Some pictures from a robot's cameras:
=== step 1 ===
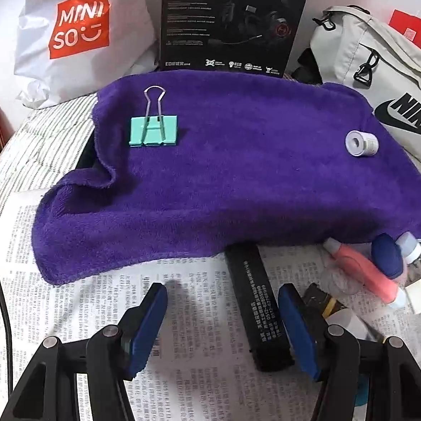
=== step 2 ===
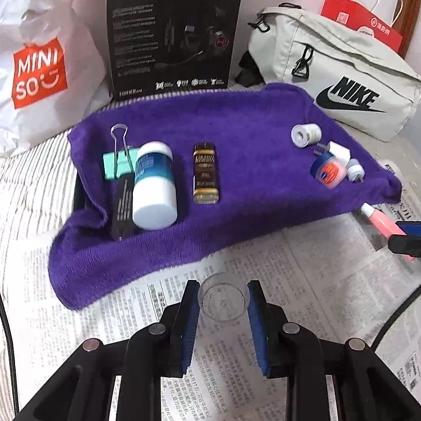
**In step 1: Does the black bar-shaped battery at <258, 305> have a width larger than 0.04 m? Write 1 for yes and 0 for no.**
0

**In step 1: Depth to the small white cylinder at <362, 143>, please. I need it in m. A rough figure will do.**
0.19 m, roughly.

